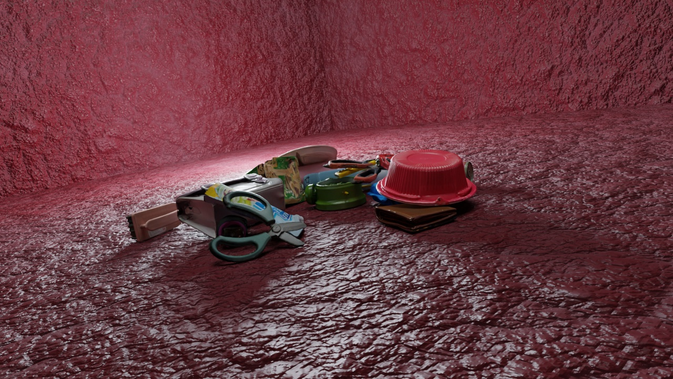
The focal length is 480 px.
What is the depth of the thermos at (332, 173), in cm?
123.2
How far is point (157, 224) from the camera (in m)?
1.047
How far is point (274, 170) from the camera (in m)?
1.146
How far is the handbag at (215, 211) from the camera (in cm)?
105.4
